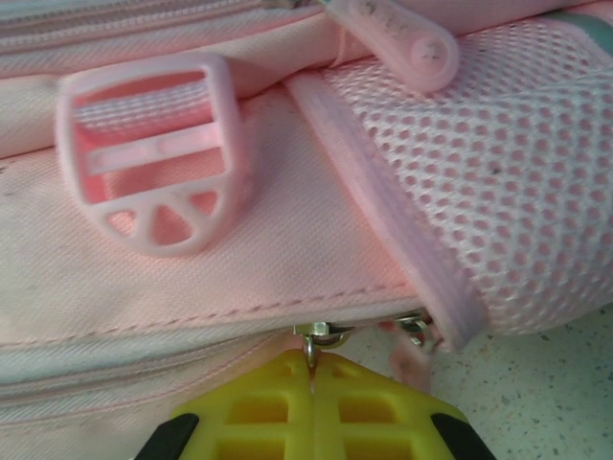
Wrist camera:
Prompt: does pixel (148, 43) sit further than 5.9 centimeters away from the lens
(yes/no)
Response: yes

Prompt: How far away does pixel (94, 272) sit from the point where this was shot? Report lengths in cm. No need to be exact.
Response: approx. 7 centimeters

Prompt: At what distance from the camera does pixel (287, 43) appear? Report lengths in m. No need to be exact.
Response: approx. 0.08 meters

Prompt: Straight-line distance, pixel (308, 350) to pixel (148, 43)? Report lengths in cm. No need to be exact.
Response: approx. 7 centimeters

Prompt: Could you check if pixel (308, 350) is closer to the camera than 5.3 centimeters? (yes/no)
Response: no

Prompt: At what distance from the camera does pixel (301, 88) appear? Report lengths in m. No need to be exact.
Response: approx. 0.09 meters

